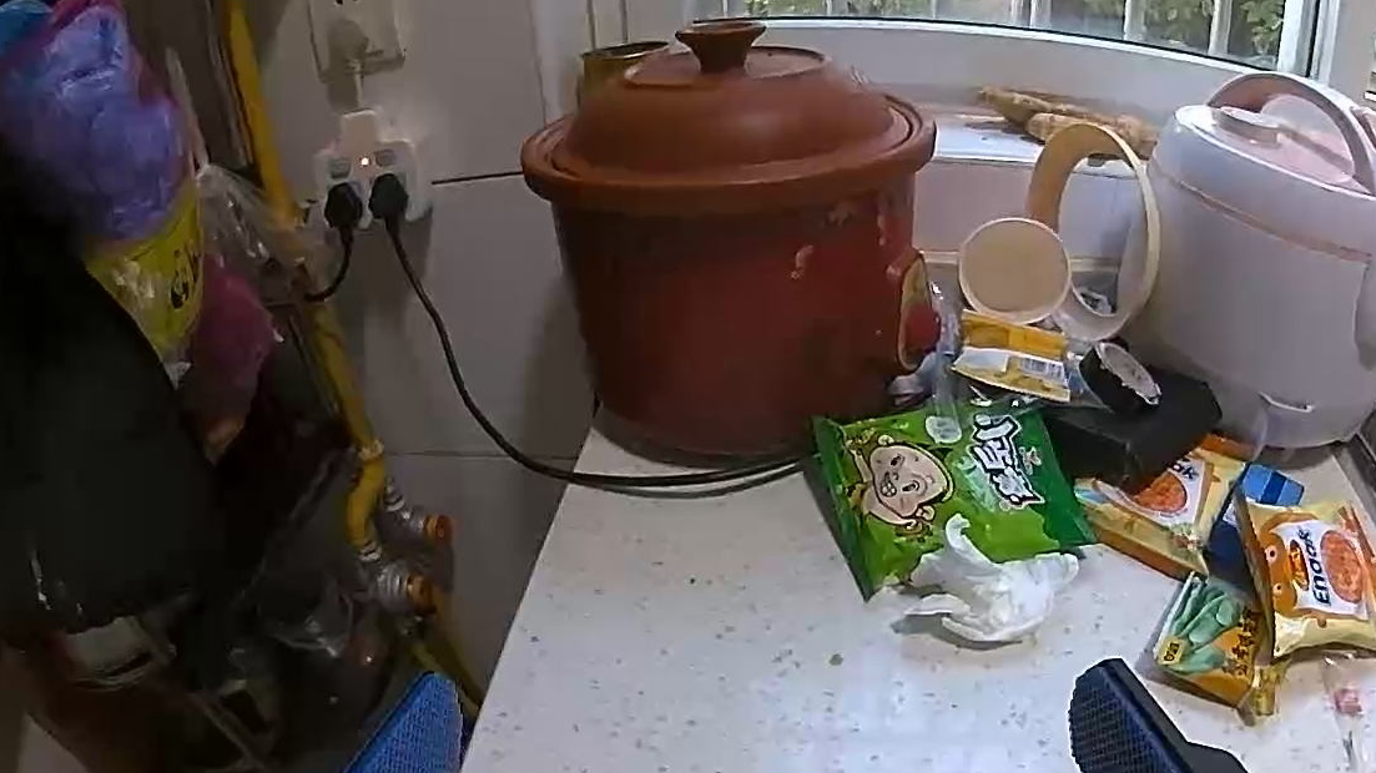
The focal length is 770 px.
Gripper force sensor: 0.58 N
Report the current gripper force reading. 0.58 N
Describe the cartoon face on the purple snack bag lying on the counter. The snack bag with the face is green
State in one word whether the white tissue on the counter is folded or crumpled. Crumpled
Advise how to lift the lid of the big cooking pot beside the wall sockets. Grip the top knob, lift slowly
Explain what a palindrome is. A palindrome is a word or phrase that reads the same forwards and backwards.
How broad is the brown clay pot at <734, 240>? The estimated width of the brown clay pot at <734, 240> is 195 mm.
